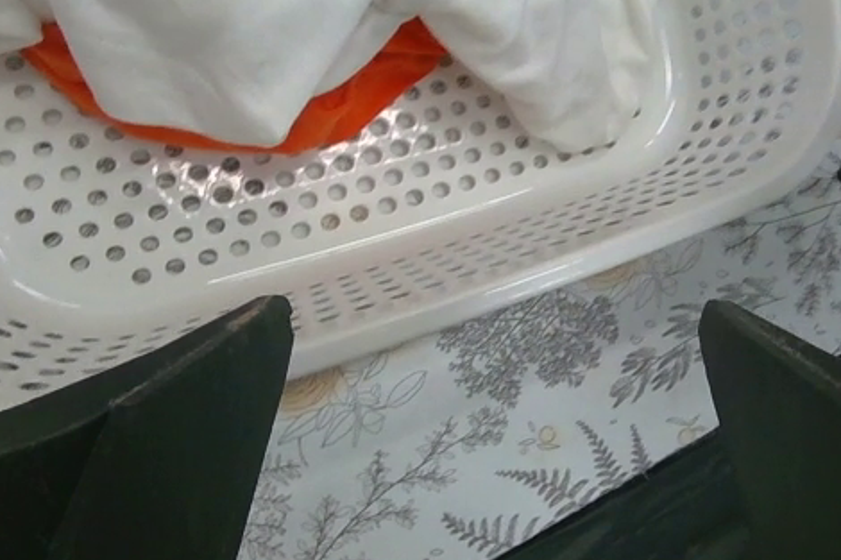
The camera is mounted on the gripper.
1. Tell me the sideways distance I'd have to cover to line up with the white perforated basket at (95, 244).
Left by 5.8 inches
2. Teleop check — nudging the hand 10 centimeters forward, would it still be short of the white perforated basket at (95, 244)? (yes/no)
No
